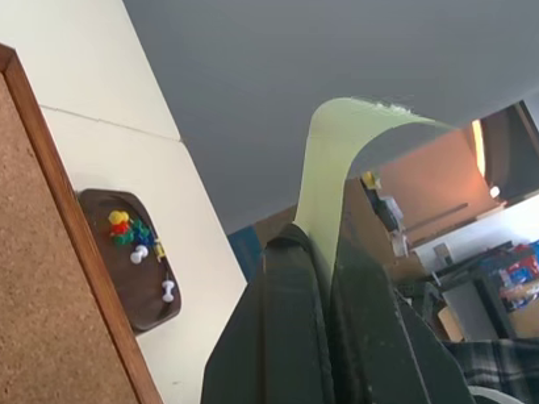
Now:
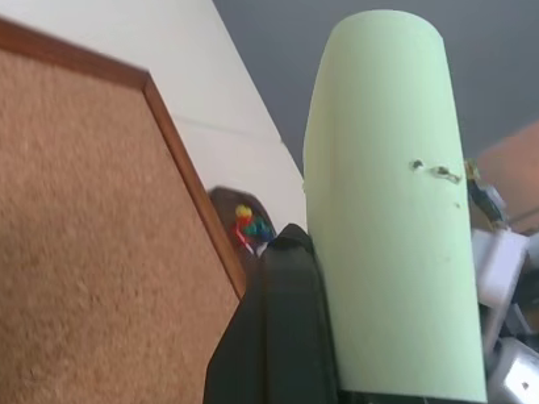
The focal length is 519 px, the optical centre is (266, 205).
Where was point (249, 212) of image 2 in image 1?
[125, 218]
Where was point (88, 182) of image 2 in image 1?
out of view
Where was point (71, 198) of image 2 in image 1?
out of view
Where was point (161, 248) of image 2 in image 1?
[2, 269]
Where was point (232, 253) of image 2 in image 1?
[103, 270]
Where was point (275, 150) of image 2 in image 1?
[171, 151]
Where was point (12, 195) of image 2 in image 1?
out of view
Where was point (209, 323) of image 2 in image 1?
[62, 361]
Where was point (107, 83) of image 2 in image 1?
out of view
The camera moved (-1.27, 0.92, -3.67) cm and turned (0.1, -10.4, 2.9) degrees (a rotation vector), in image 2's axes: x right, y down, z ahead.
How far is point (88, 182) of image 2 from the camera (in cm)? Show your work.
Same point in image 1: out of view, so can't triangulate
Estimated depth ≈ 23.1 cm
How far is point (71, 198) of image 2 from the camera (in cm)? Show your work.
Same point in image 1: out of view, so can't triangulate
Estimated depth ≈ 21.6 cm
